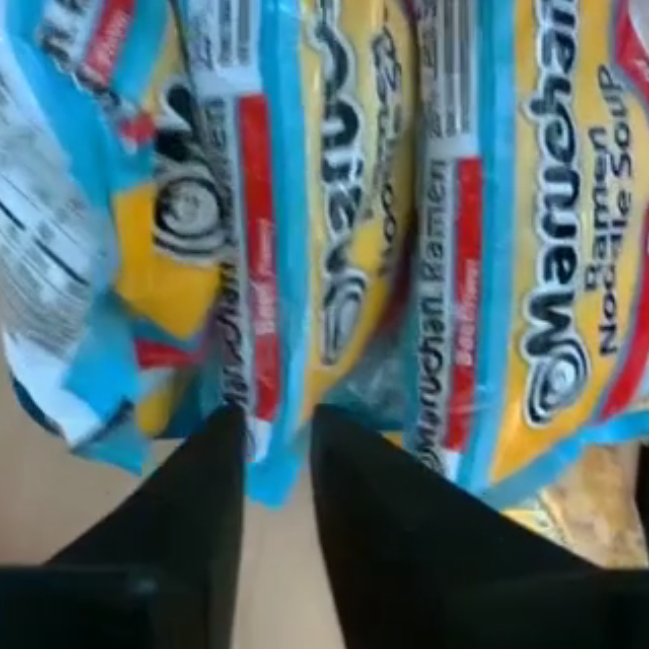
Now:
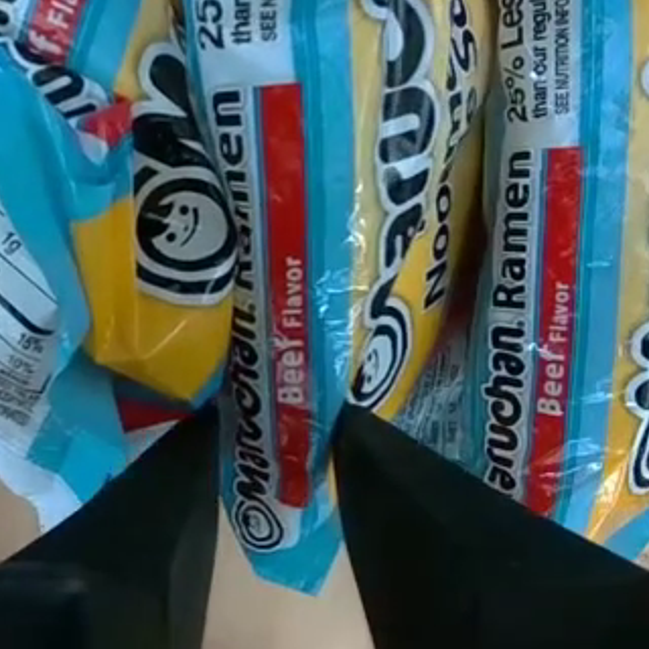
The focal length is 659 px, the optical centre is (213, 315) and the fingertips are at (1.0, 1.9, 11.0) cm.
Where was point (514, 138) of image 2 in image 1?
[433, 151]
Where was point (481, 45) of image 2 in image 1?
[409, 81]
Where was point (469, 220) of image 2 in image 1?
[409, 214]
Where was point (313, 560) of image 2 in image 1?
[281, 475]
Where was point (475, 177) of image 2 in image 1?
[411, 181]
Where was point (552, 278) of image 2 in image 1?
[464, 258]
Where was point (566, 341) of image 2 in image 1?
[476, 306]
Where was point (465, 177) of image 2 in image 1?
[404, 180]
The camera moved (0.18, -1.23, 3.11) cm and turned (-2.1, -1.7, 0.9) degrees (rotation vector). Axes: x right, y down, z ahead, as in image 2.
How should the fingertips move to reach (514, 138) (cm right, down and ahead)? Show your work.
Match in image 1: (433, 151)
Lens distortion: small
Corrected for the turn = (433, 151) rotated by (2.1, 1.7, -0.9) degrees = (454, 120)
Parallax in x = 454 - 514 = -60 px
Pixels from centre = 454 - 213 = 241 px
Depth = (focal length * move right - pixels from centre * move ahead) / parallax = (659 * 0.18 - 241 * 3.11) / (-60) = (118.62 - 749.51) / (-60) = -630.89 / (-60) = 10.5 cm
Right of the camera = (x - centre x) * depth / focal length = (514 - 213) * 10.5 / 659 = 4.8 cm
Down from the camera = (y - centre y) * depth / focal length = (138 - 315) * 10.5 / 659 = -2.8 cm
From the fingertips = (right, down, depth) - fingertips = (4.8, -2.8, 10.5) - (1.0, 1.9, 11.0) = (3.8, -4.7, -0.5) cm
Between the fingers? no
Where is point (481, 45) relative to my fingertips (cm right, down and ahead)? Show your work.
Match in image 1: (409, 81)
Lens distortion: small
Corrected for the turn = (409, 81) rotated by (2.1, 1.7, -0.9) degrees = (429, 48)
Parallax in x = 429 - 481 = -52 px
Pixels from centre = 429 - 213 = 216 px
Depth = (focal length * move right - pixels from centre * move ahead) / parallax = (659 * 0.18 - 216 * 3.11) / (-52) = (118.62 - 671.76) / (-52) = -553.14 / (-52) = 10.6 cm
Right of the camera = (x - centre x) * depth / focal length = (481 - 213) * 10.6 / 659 = 4.3 cm
Down from the camera = (y - centre y) * depth / focal length = (45 - 315) * 10.6 / 659 = -4.3 cm
From the fingertips = (right, down, depth) - fingertips = (4.3, -4.3, 10.6) - (1.0, 1.9, 11.0) = (3.3, -6.2, -0.4) cm
Between the fingers? no
